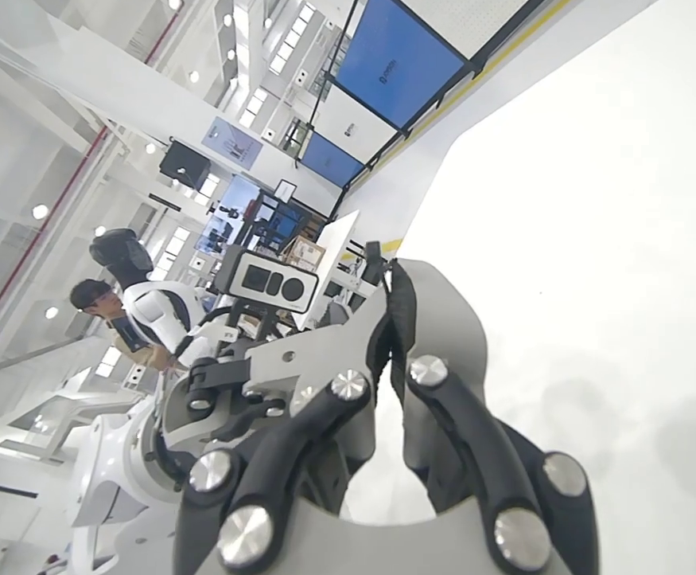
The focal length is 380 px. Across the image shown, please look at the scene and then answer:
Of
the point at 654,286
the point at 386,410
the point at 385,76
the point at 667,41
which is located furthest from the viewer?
the point at 385,76

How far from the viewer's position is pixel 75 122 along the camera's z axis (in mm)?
5063

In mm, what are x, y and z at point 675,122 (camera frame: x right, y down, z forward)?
(238, -119, 227)

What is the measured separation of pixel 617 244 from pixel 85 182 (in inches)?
248.06

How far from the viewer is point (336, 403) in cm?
8.3

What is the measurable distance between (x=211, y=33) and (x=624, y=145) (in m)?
6.82

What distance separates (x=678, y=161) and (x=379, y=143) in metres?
4.35

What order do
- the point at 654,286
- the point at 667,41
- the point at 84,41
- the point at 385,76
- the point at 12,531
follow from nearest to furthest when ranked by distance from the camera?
the point at 654,286 → the point at 667,41 → the point at 385,76 → the point at 84,41 → the point at 12,531

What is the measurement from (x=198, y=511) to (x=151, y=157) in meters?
6.30

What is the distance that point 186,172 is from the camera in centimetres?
476.7

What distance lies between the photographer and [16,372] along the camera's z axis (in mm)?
5761

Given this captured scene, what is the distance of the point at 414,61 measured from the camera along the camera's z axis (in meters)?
2.92

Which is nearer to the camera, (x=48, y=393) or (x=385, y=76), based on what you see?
(x=385, y=76)

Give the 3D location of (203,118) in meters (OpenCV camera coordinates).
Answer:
(-1.592, -1.960, 4.405)

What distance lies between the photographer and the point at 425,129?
3293 millimetres

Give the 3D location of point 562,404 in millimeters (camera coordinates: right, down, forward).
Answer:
(142, 75, 214)

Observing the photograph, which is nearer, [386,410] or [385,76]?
[386,410]

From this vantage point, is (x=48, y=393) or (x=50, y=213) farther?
(x=48, y=393)

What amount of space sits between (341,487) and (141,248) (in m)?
1.90

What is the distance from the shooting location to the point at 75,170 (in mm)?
5370

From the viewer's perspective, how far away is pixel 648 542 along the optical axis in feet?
0.47

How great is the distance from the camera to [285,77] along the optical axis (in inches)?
225.95

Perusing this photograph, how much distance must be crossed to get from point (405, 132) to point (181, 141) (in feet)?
8.60
